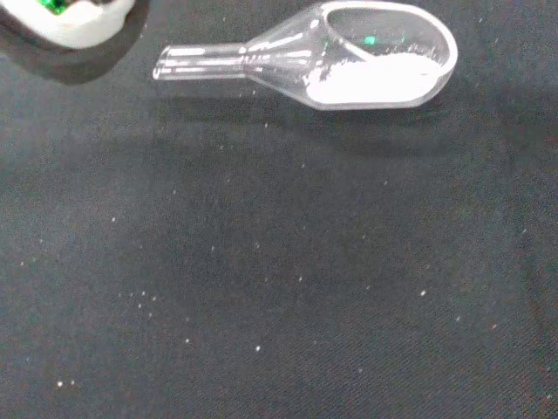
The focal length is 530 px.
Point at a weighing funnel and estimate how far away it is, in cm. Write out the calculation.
Location: (349, 59)
Opposite edges: (159, 55), (458, 55)
Size in the image = 458 - 159 = 299 px
Actual size ~ 10.4 cm
Depth = focal length * actual size / size in the image = 530 * 10.4 / 299 = 18.4 cm
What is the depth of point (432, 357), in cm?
14.5
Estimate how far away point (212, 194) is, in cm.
18.0
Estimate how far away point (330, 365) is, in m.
0.15
